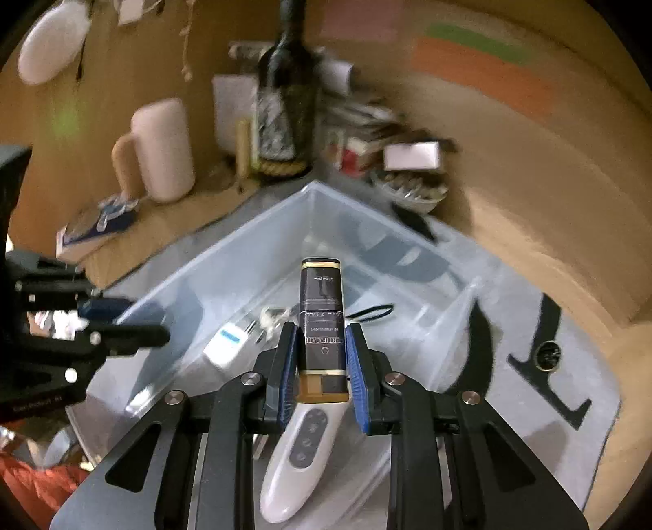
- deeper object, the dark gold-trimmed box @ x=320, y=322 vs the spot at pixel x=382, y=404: The dark gold-trimmed box @ x=320, y=322.
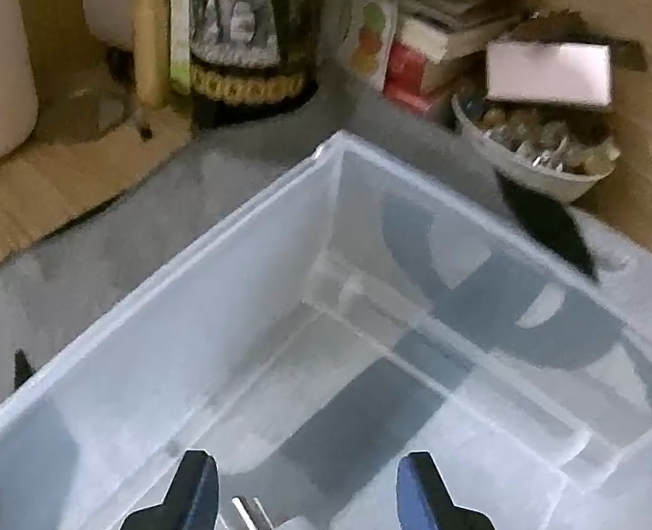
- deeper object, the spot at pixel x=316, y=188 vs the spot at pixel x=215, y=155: The spot at pixel x=215, y=155.
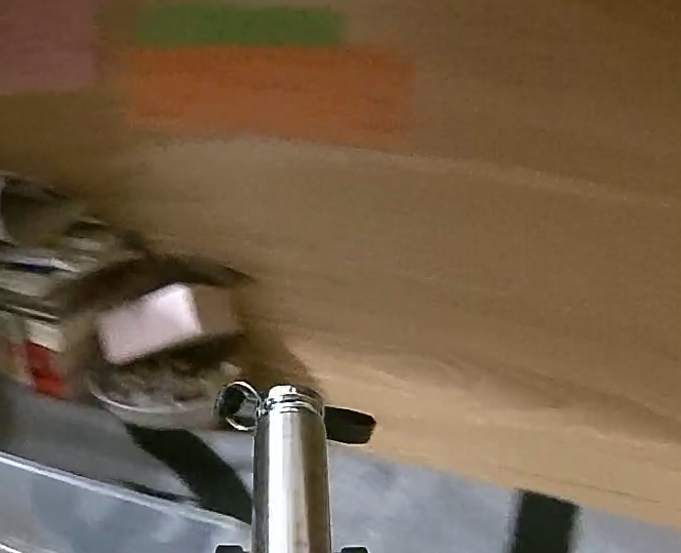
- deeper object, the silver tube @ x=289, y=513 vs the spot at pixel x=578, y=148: The spot at pixel x=578, y=148.
